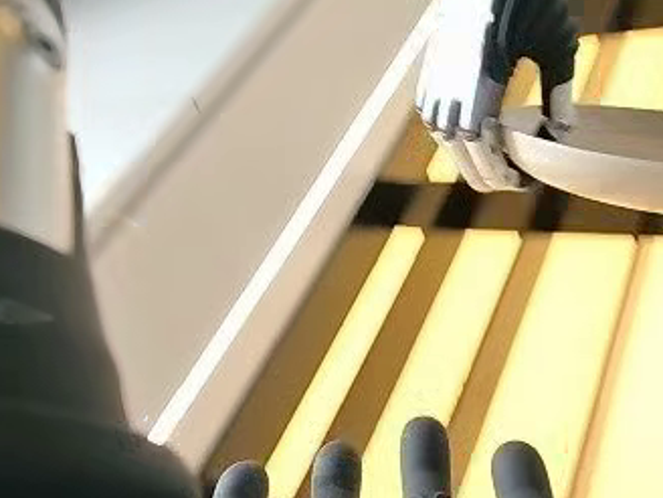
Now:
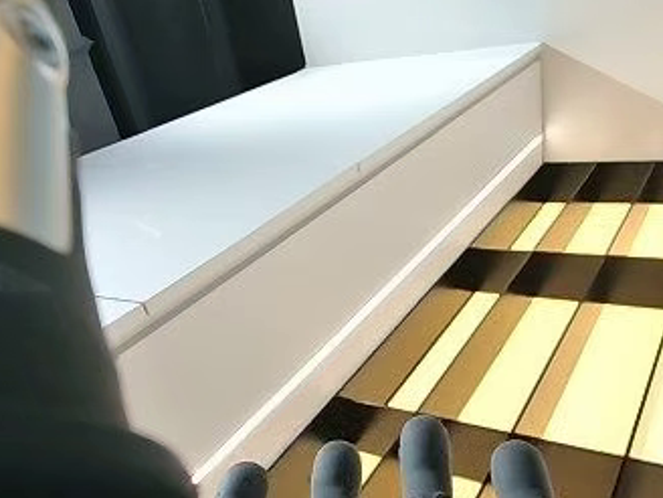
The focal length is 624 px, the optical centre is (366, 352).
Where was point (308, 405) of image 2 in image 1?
[350, 193]
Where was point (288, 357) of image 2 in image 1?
[323, 146]
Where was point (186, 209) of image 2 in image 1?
[193, 9]
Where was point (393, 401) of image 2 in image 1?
[428, 176]
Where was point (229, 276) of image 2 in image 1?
[255, 67]
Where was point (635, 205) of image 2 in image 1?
out of view
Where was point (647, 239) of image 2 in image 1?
out of view
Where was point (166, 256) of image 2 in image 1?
[191, 58]
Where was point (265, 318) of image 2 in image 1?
[296, 108]
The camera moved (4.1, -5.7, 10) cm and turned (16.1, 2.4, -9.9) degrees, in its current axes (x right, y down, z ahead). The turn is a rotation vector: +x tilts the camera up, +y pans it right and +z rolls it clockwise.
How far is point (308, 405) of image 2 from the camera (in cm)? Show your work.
In image 1: (350, 193)
Lens distortion: small
With the camera's turn undone = (350, 193) rotated by (-16.1, -2.4, 9.9) degrees = (337, 368)
Shift in y = 368 − 405 = -37 px
Pixels from centre = 368 − 352 = 16 px
Depth = (focal length × move down − pixels from centre × move ahead) / shift = (624 × (-5.7) − 16 × 10) / (-37) = (-3556.8 − 160) / (-37) = -3716.8 / (-37) = 100.5 cm
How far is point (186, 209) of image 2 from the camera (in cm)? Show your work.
In image 1: (193, 9)
Lens distortion: too large to triangulate
Depth by eye ≈ 100.0 cm
